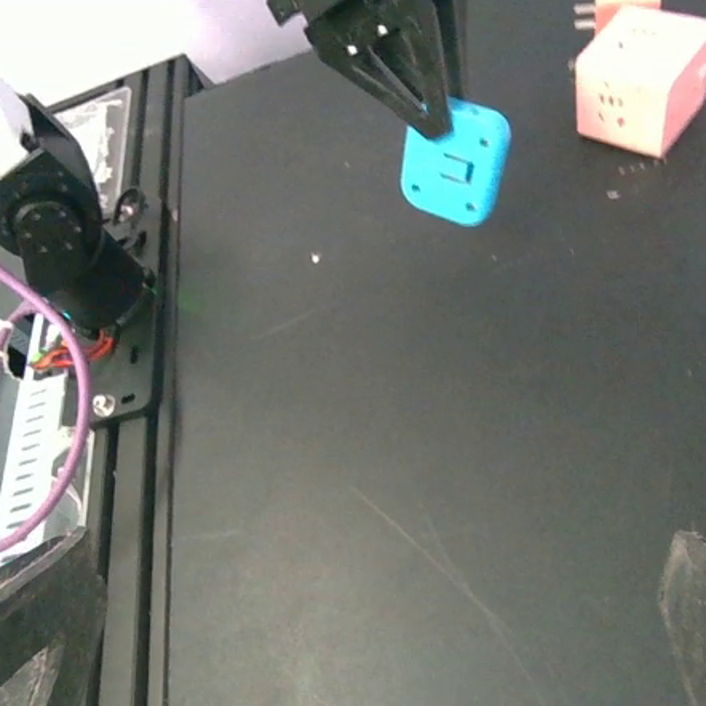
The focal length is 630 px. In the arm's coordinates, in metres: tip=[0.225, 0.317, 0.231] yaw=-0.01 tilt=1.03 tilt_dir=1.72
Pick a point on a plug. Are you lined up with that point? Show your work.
Plug: pixel (454, 171)
Where the gripper would land if lowered straight down: (508, 678)
Gap right in the picture: about 0.003 m
Gap up in the picture: about 0.251 m
Picture right, in the arm's axes = (cos(yaw), sin(yaw)) = (cos(-0.01), sin(-0.01)) = (1.000, -0.010)
Picture up, in the arm's axes = (-sin(yaw), cos(yaw)) = (0.010, 1.000)
Move = gap right * picture right + gap up * picture up = 0.003 * (1.000, -0.010) + 0.251 * (0.010, 1.000) = (0.006, 0.251) m
Goal = tip + move = (0.225, 0.317) + (0.006, 0.251) = (0.231, 0.568) m
Length of the move = sqrt(0.006^2 + 0.251^2) = 0.251 m
Lined up (within 0.02 m)? 0.251 >= 0.02, so no
